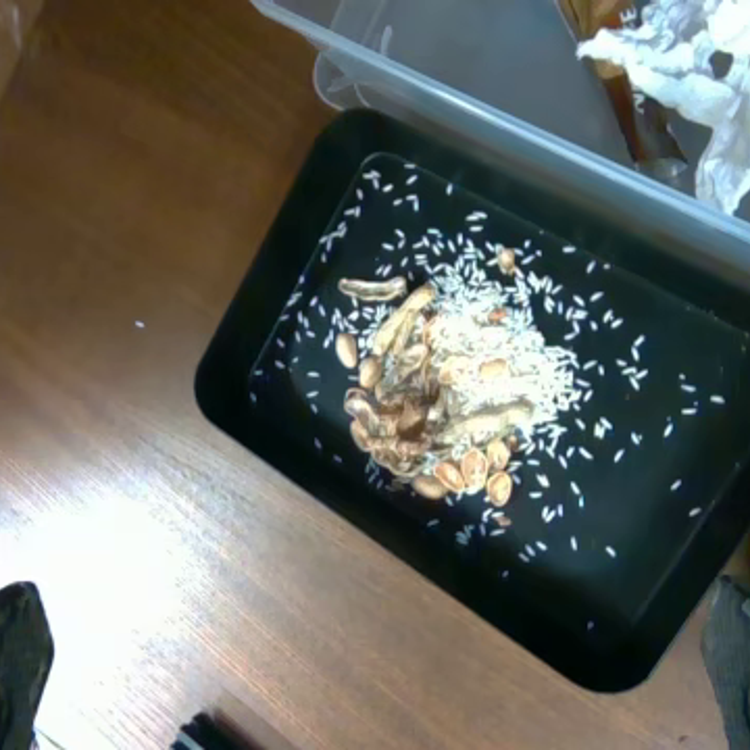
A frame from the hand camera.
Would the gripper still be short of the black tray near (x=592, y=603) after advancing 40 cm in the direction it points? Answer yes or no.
no
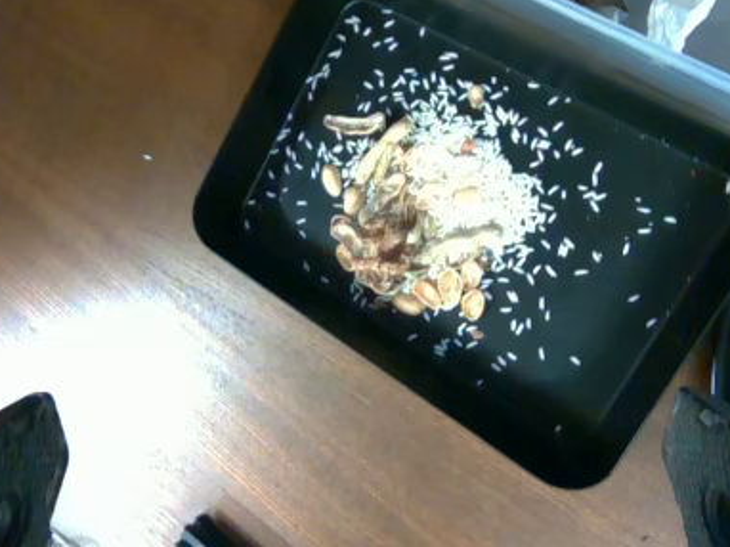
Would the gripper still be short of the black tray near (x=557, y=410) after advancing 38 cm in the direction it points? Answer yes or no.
no
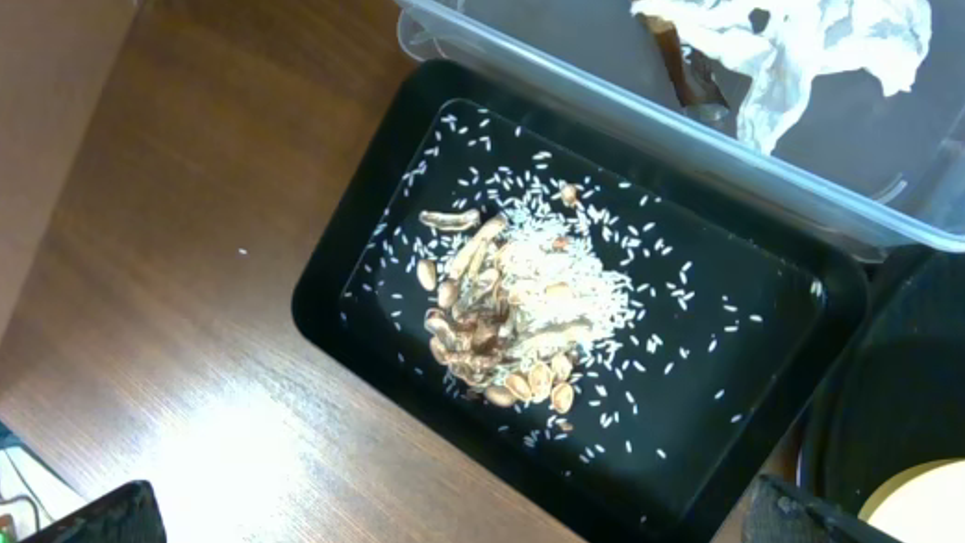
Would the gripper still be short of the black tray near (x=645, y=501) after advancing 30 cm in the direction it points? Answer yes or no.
no
